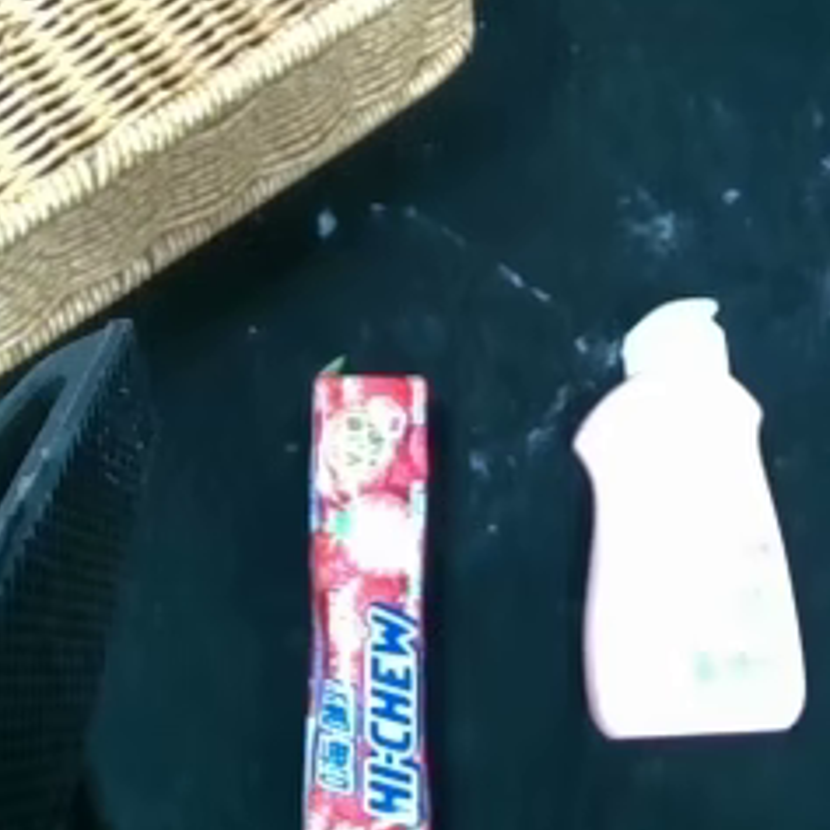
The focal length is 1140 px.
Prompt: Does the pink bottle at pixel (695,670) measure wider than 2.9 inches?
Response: no

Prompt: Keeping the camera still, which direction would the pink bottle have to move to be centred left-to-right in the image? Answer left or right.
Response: left

